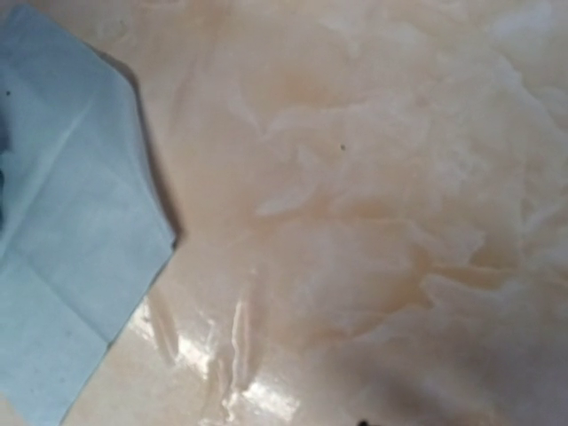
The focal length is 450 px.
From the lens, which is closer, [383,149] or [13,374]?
[383,149]

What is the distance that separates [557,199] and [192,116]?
12.1cm

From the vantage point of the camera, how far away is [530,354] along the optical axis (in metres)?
0.123

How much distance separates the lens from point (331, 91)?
141 millimetres

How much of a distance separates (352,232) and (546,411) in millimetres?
83

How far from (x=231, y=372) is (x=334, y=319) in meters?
0.039

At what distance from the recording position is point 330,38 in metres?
0.142

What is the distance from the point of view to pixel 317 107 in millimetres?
142

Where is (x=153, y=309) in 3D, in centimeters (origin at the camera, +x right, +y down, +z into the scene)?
(-4.3, 3.3, 15.2)

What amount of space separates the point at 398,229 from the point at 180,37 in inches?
3.97

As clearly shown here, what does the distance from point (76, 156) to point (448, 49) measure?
0.137 meters

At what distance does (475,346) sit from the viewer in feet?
0.418

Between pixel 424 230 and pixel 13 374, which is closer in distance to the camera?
pixel 424 230

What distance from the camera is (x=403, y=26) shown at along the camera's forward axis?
137 millimetres

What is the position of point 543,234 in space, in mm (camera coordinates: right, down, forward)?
(79, 6, 124)

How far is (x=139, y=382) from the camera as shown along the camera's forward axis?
0.152 metres

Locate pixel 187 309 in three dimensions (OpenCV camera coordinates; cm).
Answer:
(-3.1, 3.2, 14.9)

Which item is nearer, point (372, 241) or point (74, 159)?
point (372, 241)

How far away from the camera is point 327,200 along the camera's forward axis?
0.140 meters

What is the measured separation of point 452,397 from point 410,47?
110 millimetres

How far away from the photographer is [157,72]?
156 millimetres
